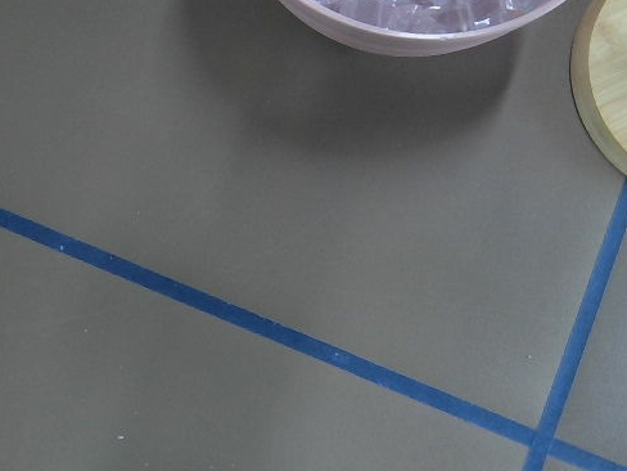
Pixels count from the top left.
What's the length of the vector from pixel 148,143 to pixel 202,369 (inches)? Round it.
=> 5 inches
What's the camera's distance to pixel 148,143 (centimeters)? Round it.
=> 34 centimeters
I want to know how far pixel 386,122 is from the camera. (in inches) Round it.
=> 14 inches
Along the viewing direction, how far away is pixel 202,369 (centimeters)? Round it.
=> 33 centimeters
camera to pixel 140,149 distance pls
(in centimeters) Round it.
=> 34 centimeters
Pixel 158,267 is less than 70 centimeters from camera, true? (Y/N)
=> Y
